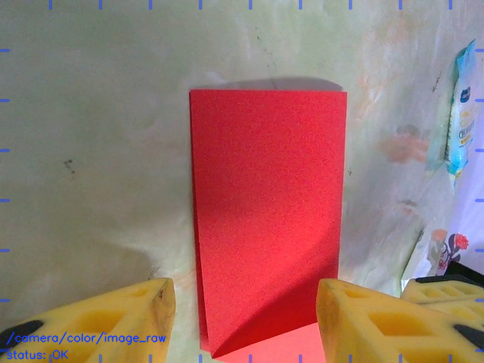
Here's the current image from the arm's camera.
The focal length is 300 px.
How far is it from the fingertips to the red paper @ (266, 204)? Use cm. Roughly 3.4 centimetres.
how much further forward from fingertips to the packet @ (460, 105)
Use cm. Roughly 27.9 centimetres.
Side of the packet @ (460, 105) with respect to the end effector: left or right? Right.
